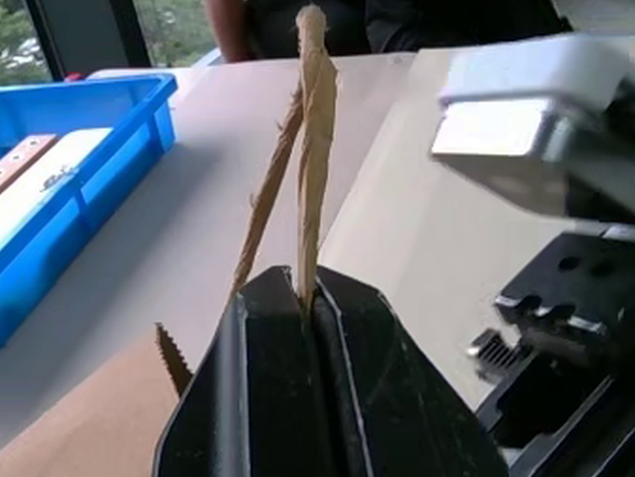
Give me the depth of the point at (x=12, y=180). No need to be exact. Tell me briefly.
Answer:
Looks like 57 centimeters.
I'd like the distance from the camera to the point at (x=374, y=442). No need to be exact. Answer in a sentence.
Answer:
It's 6 centimeters away.
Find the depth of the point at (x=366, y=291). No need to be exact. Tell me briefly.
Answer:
Estimated at 8 centimeters.
